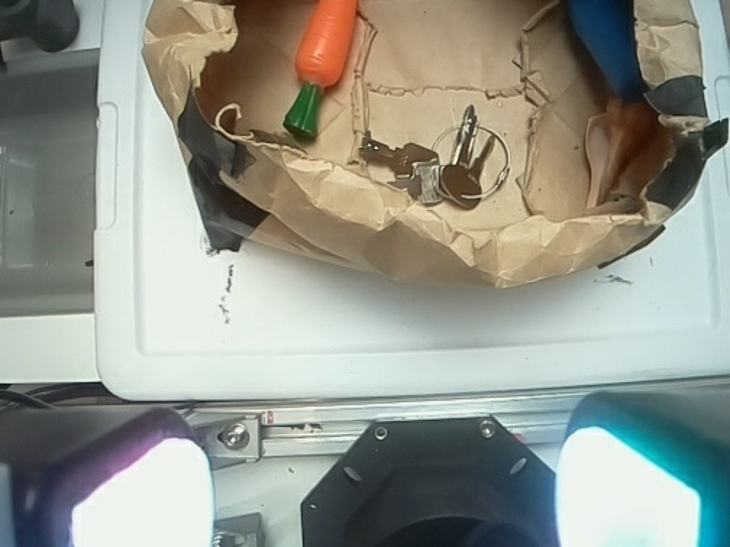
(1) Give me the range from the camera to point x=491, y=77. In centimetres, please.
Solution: It's about 30.2 centimeters away.
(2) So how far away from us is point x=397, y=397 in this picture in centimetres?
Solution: The depth is 31.7 centimeters.
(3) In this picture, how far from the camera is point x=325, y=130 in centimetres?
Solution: Point x=325, y=130 sits about 30.1 centimeters away.
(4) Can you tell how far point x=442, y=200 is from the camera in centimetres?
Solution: It's roughly 29.4 centimeters from the lens.
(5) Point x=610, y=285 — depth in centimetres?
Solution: The depth is 31.0 centimeters.
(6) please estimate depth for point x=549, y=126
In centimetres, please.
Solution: It's about 29.5 centimeters away.
